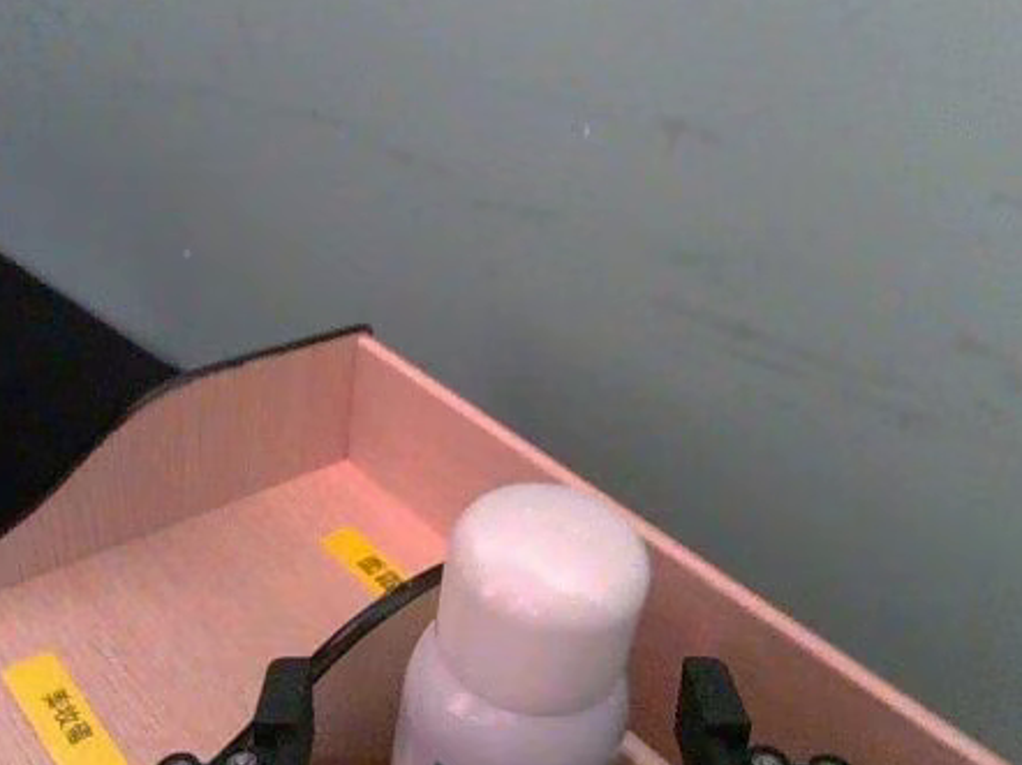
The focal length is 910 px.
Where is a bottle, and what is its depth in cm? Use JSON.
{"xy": [514, 703], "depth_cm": 15.5}
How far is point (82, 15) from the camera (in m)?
0.503
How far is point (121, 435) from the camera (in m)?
0.278
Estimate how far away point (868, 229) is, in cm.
27.4
